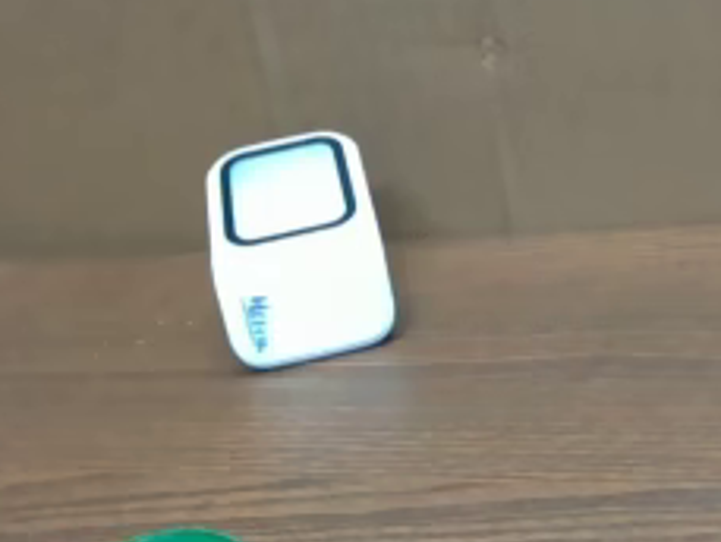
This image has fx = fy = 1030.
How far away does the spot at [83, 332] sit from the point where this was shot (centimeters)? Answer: 64.9 centimetres
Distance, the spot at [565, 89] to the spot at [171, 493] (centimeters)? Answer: 32.0 centimetres
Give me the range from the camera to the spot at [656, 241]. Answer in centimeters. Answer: 59.9 centimetres
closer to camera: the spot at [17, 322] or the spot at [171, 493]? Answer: the spot at [171, 493]
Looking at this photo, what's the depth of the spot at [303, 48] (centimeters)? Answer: 64.6 centimetres
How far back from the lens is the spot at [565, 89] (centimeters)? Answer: 59.8 centimetres
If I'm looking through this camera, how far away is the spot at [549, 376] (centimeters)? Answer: 48.7 centimetres
